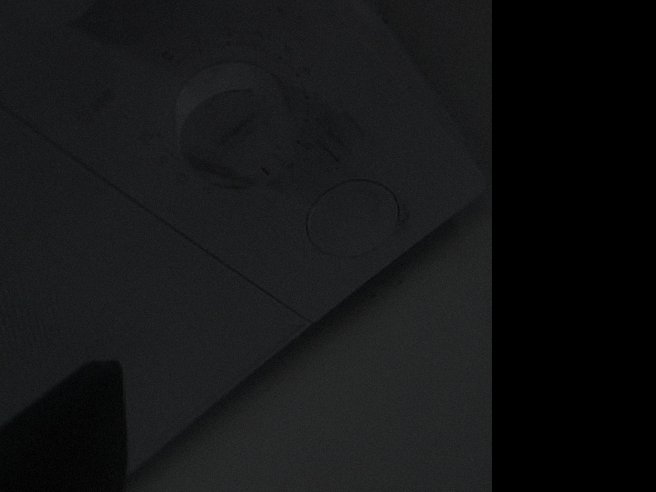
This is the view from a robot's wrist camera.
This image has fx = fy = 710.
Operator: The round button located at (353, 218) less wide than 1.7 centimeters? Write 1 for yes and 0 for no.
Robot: 0
